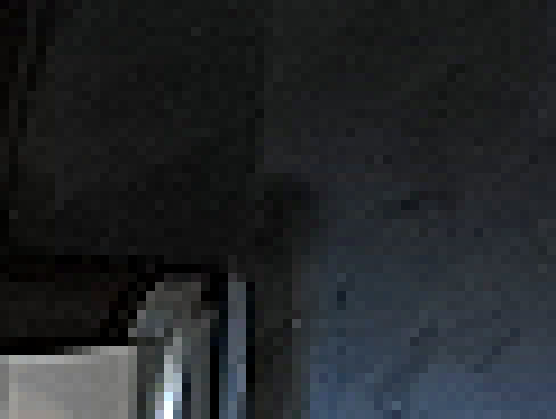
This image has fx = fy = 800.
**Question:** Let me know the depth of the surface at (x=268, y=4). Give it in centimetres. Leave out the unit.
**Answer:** 49.3

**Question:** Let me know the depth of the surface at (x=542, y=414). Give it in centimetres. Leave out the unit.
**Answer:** 37.5

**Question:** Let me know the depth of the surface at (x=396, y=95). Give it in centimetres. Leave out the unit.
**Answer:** 42.4

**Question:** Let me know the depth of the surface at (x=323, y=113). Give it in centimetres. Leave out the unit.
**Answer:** 43.2

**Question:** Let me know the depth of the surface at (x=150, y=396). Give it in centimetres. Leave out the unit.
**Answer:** 33.3

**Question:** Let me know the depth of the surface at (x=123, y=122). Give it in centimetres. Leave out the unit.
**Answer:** 49.8

